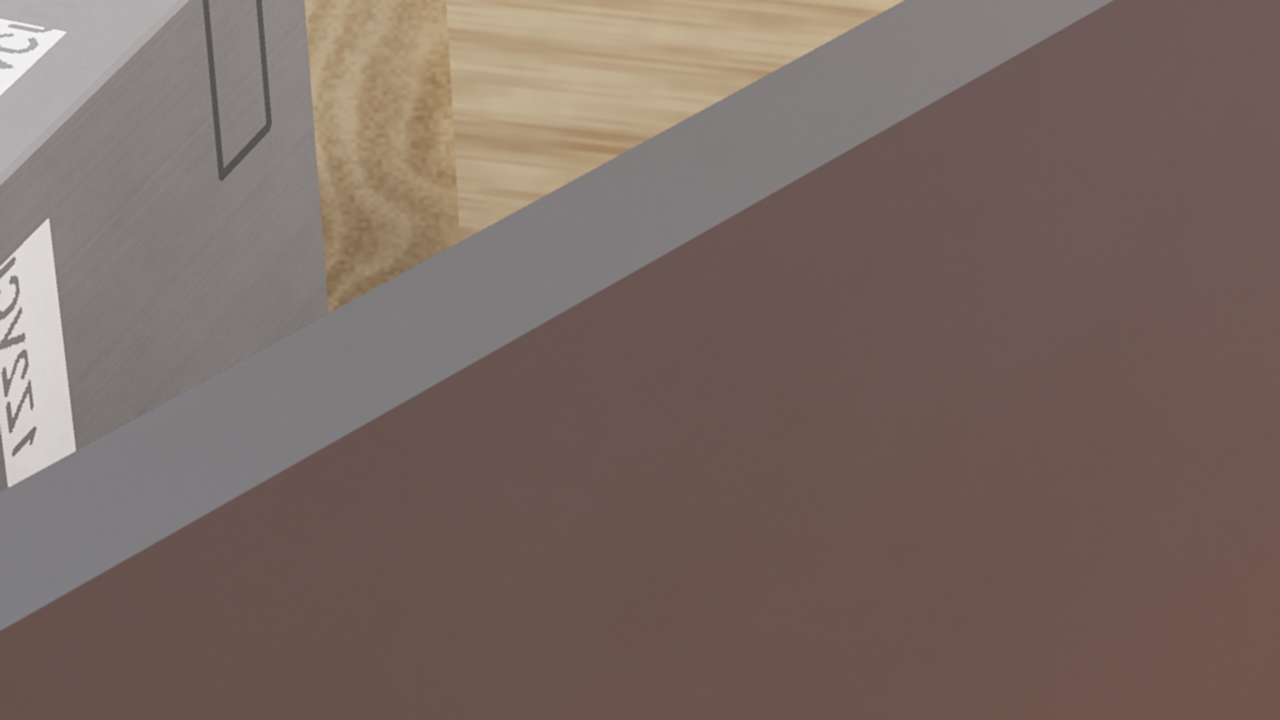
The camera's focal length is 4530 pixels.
point (x=850, y=446) or point (x=314, y=78) farther away ... point (x=314, y=78)
point (x=142, y=249) rearward offset from point (x=375, y=347) (cm) ... 13.9
front-most of point (x=587, y=29), point (x=175, y=310) ... point (x=175, y=310)
point (x=435, y=506) distance from viewpoint (cm) ... 52.2
